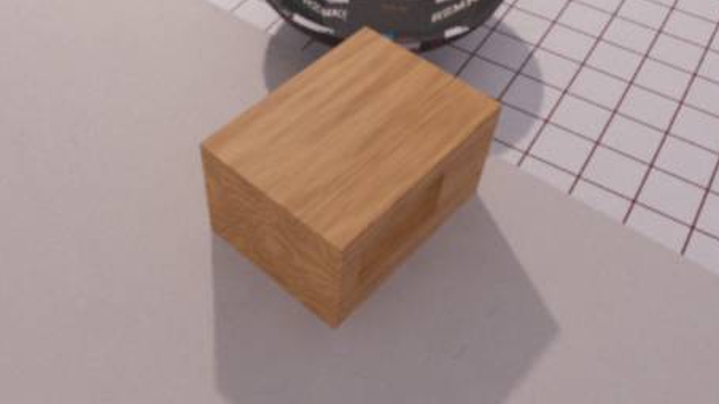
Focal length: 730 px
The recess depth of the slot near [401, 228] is 5 mm.
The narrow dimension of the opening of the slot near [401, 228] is 24 mm.
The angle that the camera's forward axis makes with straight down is 39°.
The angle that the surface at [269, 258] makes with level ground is 90°.
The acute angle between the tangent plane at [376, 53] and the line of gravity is 90°.
